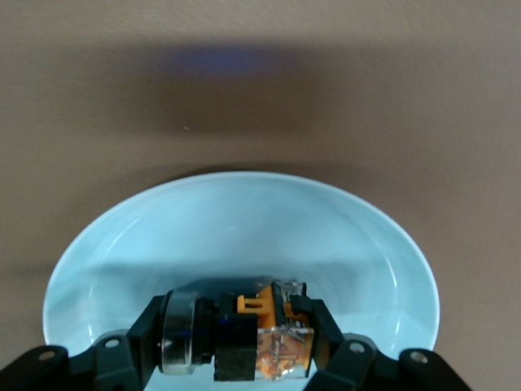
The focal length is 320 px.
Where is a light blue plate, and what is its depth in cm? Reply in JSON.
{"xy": [208, 234], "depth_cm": 14.2}
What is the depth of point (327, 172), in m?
0.14
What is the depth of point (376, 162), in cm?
13.3
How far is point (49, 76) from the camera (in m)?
0.11
